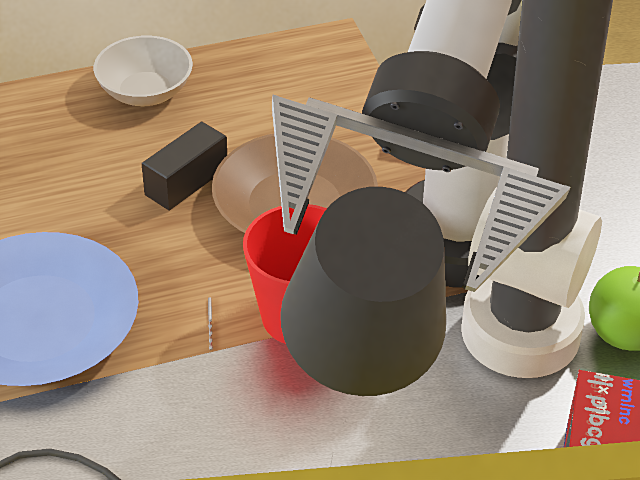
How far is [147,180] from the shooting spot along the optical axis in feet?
4.087

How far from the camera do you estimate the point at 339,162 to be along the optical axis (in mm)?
1277

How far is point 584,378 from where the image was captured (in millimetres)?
1029

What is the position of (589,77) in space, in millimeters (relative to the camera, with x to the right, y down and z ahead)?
(173, -104, 922)

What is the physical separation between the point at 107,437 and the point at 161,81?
0.420 meters

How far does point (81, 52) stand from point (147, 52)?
1.316 feet

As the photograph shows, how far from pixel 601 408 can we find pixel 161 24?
0.913 metres

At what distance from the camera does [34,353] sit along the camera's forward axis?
112.9 centimetres

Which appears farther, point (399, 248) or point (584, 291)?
point (584, 291)

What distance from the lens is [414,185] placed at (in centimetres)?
122.6

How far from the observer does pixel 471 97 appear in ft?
2.406

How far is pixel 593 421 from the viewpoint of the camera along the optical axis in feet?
3.287

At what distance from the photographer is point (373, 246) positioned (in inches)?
26.55

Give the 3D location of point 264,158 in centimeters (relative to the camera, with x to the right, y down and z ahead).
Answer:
(-5.0, -7.3, 128.2)

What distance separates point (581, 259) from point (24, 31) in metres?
0.910

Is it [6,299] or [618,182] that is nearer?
[6,299]

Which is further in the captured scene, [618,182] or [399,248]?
[618,182]
